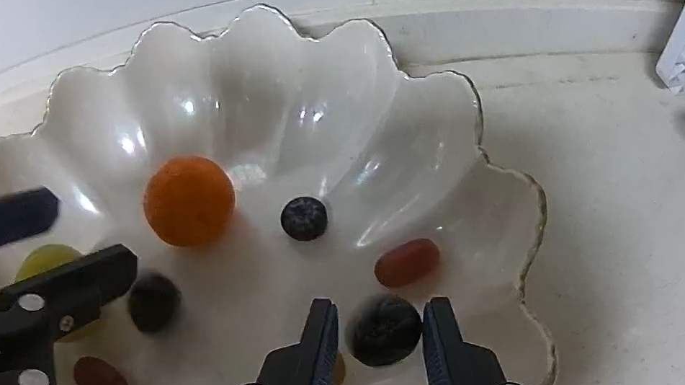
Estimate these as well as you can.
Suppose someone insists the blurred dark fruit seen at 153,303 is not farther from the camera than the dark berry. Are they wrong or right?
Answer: Wrong
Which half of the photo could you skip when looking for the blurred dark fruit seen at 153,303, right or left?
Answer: Right
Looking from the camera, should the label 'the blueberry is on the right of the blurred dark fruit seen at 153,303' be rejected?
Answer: No
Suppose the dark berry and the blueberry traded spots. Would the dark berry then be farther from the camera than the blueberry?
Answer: Yes
